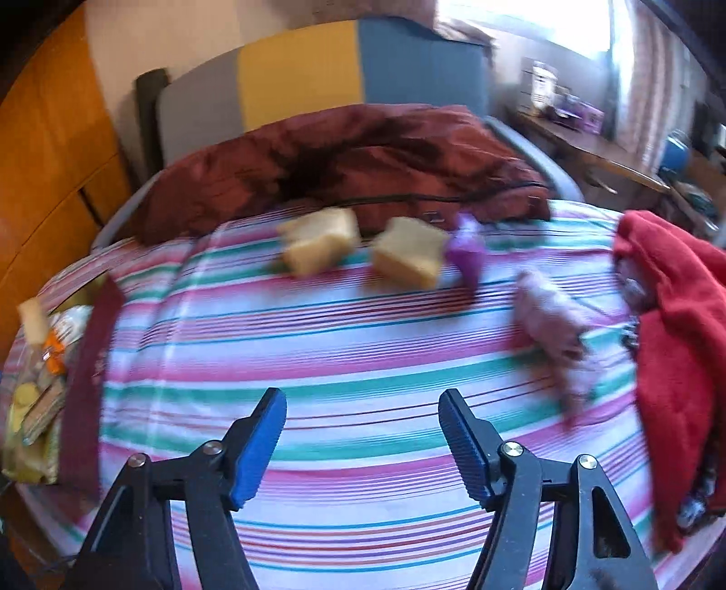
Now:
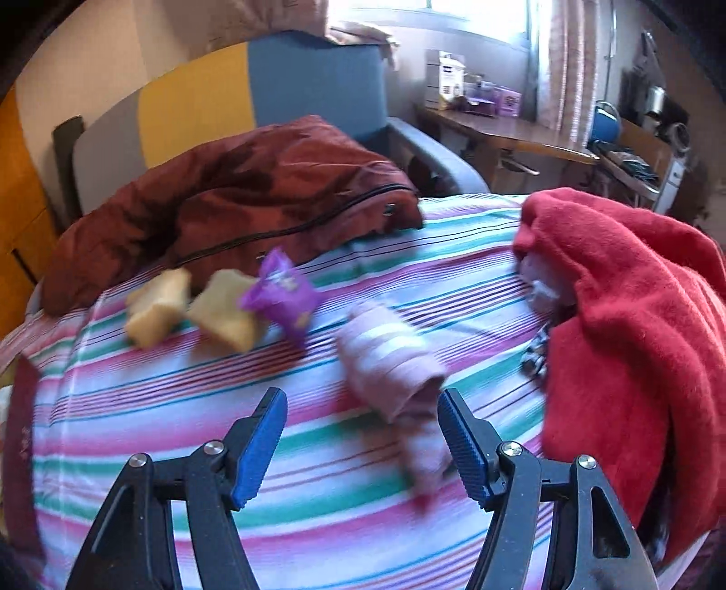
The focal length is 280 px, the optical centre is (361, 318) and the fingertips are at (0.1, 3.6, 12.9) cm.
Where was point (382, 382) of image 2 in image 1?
[556, 323]
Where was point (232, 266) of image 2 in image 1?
[410, 216]
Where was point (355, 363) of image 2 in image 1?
[537, 306]
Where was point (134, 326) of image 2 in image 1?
[299, 251]
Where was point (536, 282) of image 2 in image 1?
[631, 280]
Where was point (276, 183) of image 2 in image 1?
[446, 157]
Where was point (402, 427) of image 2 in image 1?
[560, 362]
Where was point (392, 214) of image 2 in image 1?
[533, 205]
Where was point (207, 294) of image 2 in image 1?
[393, 234]
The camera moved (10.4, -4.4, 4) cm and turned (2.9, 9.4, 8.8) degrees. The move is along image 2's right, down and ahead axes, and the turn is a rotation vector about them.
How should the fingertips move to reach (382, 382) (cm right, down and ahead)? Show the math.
Same point in image 1: (556, 323)
Lens distortion: too large to triangulate
Depth: about 15.3 cm
Right of the camera = (x - centre x) * depth / focal length = (382 - 361) * 15.3 / 280 = 1.1 cm
Down from the camera = (y - centre y) * depth / focal length = (382 - 318) * 15.3 / 280 = 3.5 cm
From the fingertips = (right, down, depth) - fingertips = (1.1, 3.5, 15.3) - (0.1, 3.6, 12.9) = (1.0, -0.1, 2.4) cm
Between the fingers? no
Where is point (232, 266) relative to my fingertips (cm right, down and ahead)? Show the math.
Same point in image 1: (410, 216)
Lens distortion: too large to triangulate
Depth: about 25.1 cm
Right of the camera: about -12.7 cm
Down from the camera: about -5.1 cm
From the fingertips = (right, down, depth) - fingertips = (-12.7, -5.1, 25.1) - (0.1, 3.6, 12.9) = (-12.8, -8.7, 12.2) cm
Between the fingers? no
